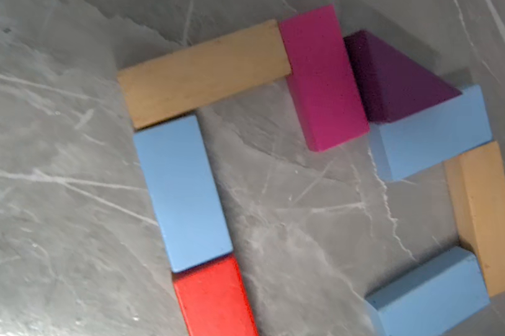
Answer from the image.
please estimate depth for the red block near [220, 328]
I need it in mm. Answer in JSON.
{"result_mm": 189}

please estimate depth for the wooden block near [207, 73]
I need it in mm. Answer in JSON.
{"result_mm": 186}

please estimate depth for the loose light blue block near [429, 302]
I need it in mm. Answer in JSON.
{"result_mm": 213}

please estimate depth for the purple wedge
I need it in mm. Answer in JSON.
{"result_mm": 190}

